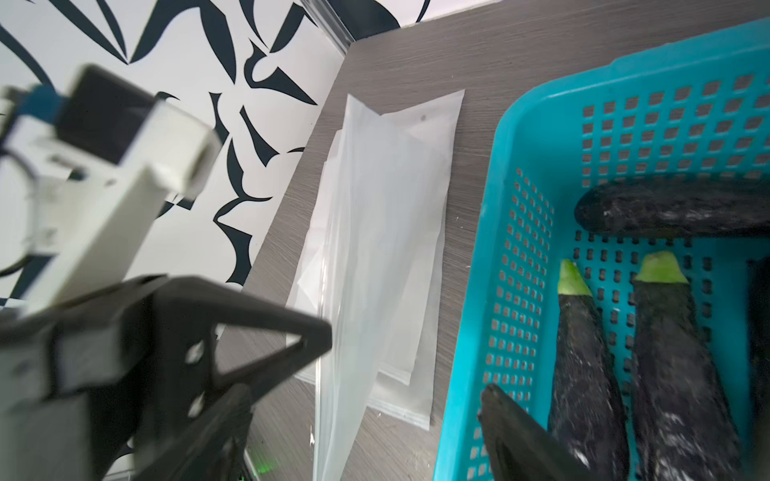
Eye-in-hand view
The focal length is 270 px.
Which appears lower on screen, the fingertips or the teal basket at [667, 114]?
The fingertips.

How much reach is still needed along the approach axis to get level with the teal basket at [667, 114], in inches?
4.7 in.

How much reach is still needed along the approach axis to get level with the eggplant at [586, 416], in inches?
1.8 in.

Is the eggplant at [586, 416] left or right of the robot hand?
Right.

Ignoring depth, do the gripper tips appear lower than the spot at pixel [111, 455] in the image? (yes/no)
No.

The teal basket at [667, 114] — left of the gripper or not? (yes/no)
No.

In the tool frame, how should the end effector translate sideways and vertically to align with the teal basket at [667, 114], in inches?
Right 7.1 in; up 3.1 in.

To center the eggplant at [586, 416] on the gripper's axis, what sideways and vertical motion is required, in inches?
Right 5.4 in; down 3.2 in.

